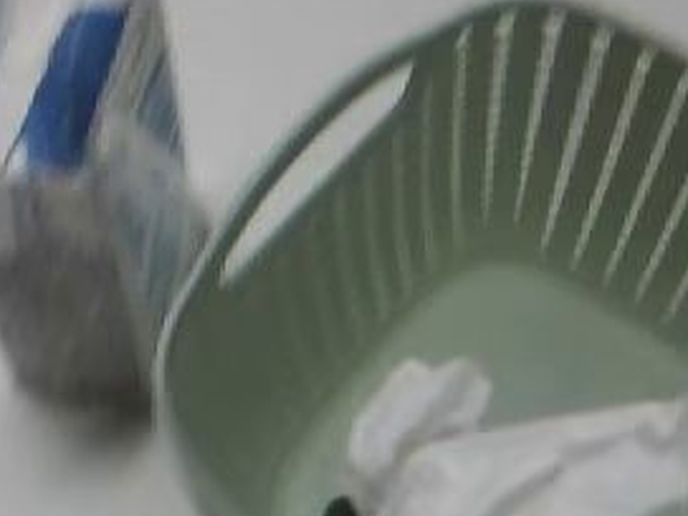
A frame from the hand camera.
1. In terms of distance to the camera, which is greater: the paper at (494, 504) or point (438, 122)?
point (438, 122)
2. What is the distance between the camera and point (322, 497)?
about 12.7in
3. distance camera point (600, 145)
about 12.6in
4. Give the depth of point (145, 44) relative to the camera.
about 11.4in
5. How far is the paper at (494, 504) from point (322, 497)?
about 8.9in
